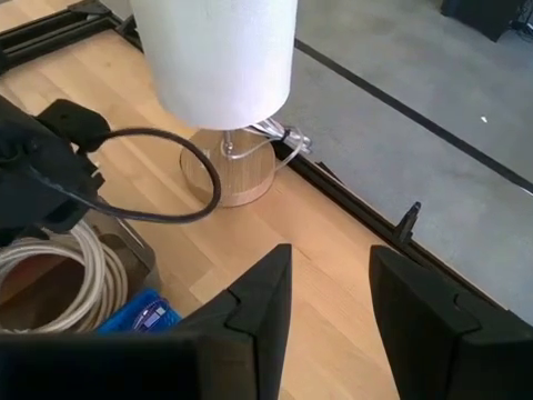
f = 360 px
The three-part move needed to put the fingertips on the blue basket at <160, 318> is 16 cm to the left, 20 cm down and 22 cm forward.
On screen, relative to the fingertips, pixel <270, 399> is lower.
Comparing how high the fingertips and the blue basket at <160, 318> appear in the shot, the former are higher.
